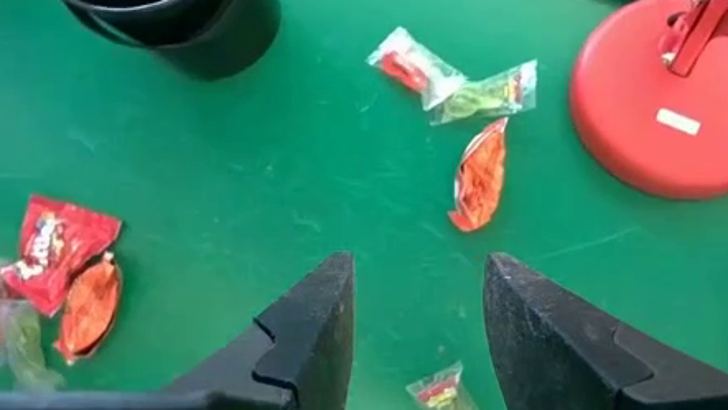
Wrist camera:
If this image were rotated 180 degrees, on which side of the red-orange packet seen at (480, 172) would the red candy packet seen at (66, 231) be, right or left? Right.
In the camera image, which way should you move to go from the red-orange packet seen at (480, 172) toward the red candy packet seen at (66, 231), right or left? Left.
